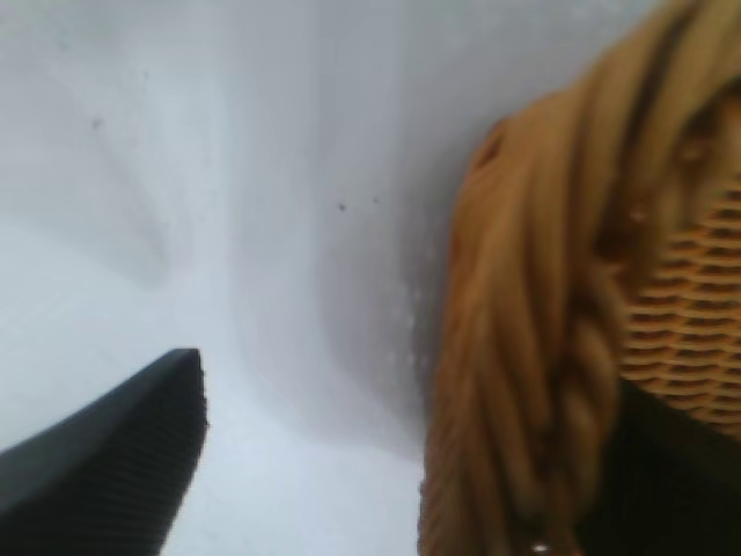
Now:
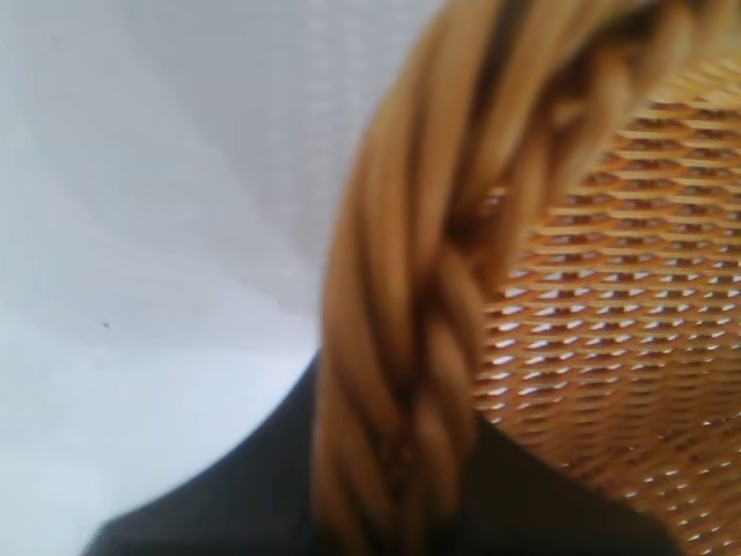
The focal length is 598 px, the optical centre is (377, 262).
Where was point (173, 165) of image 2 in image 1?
[517, 58]
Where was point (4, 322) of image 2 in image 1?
[261, 161]
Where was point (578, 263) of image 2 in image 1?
out of view
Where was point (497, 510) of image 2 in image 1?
on the gripper
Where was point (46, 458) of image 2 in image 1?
[211, 346]
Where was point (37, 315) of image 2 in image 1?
[298, 169]
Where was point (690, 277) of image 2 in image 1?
out of view
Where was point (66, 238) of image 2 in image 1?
[375, 92]
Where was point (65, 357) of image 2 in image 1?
[297, 232]
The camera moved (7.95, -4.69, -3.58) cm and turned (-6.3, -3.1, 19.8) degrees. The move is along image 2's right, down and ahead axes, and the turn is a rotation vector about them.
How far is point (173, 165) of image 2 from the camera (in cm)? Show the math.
Match in image 1: (517, 58)
Lens distortion: small
Without the rotation = (517, 58) rotated by (6.3, 3.1, -19.8) degrees = (464, -64)
Disparity in x = 464 - 173 = 291 px
Pixels from centre = 464 - 377 = 87 px
Depth = (focal length * move right - pixels from centre * move ahead) / disparity = (598 * 7.95 - 87 * (-3.58)) / 291 = (4754.1 - (-311.46)) / 291 = 5065.56 / 291 = 17.4 cm
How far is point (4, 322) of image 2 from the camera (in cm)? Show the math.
Match in image 1: (261, 161)
Lens distortion: small
Without the rotation = (261, 161) rotated by (6.3, 3.1, -19.8) degrees = (253, 135)
Disparity in x = 253 - 4 = 249 px
Pixels from centre = 253 - 377 = -124 px
Depth = (focal length * move right - pixels from centre * move ahead) / disparity = (598 * 7.95 - (-124) * (-3.58)) / 249 = (4754.1 - 443.92) / 249 = 4310.18 / 249 = 17.3 cm
